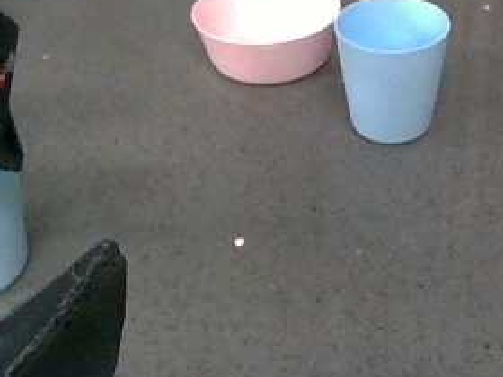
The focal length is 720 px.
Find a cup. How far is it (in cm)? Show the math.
Pixel: (392, 35)
Edges: (344, 70), (441, 70)
Span in pixels = 441 - 344 = 97 px
Physical span ≈ 6.3 cm
Distance = focal length × physical span / span in pixels = 720 × 6.3 / 97 = 46.8 cm
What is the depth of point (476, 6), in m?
0.67
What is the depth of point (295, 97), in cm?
54.6
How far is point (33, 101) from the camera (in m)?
0.55
